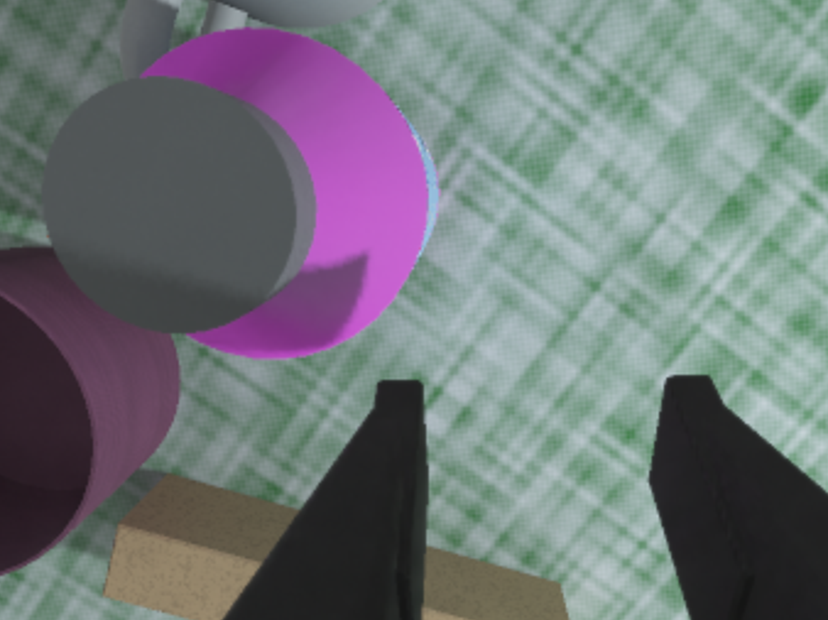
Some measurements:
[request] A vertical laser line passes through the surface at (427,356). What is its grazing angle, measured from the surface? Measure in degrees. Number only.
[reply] 90
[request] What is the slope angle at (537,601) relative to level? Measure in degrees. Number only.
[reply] 90
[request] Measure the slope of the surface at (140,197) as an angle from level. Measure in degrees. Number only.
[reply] 0
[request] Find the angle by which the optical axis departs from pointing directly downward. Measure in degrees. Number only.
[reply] 10
